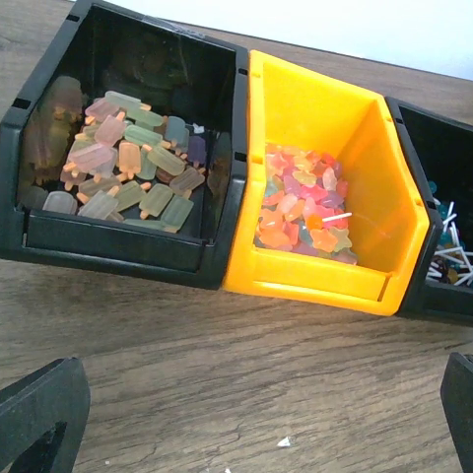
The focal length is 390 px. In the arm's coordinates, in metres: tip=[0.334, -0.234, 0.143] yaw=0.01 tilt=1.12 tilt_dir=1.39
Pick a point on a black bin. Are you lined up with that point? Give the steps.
Black bin: pixel (113, 48)
Spot straight below the gripper: (173, 459)
Gap right in the picture ≈ -0.088 m
Gap up in the picture ≈ 0.257 m
Picture right, in the arm's axes = (cos(yaw), sin(yaw)) = (cos(0.01), sin(0.01)) = (1.000, 0.010)
Picture up, in the arm's axes = (-sin(yaw), cos(yaw)) = (-0.010, 1.000)
Move = gap right × picture right + gap up × picture up = -0.088 × (1.000, 0.010) + 0.257 × (-0.010, 1.000) = (-0.091, 0.256) m
Goal = tip + move = (0.334, -0.234) + (-0.091, 0.256) = (0.243, 0.022) m
Distance to move = √((-0.091)² + 0.256²) = 0.272 m
Lined up (within 0.02 m)? 0.272 ≥ 0.02, so no
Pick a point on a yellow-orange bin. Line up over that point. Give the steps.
Yellow-orange bin: pixel (304, 108)
Spot straight below the gripper: (173, 459)
Gap right in the picture ≈ 0.066 m
Gap up in the picture ≈ 0.253 m
Picture right, in the arm's axes = (cos(yaw), sin(yaw)) = (cos(0.01), sin(0.01)) = (1.000, 0.010)
Picture up, in the arm's axes = (-sin(yaw), cos(yaw)) = (-0.010, 1.000)
Move = gap right × picture right + gap up × picture up = 0.066 × (1.000, 0.010) + 0.253 × (-0.010, 1.000) = (0.063, 0.254) m
Goal = tip + move = (0.334, -0.234) + (0.063, 0.254) = (0.397, 0.020) m
Distance to move = √(0.063² + 0.254²) = 0.262 m
Lined up to begin with (within 0.02 m)? 0.262 ≥ 0.02, so no
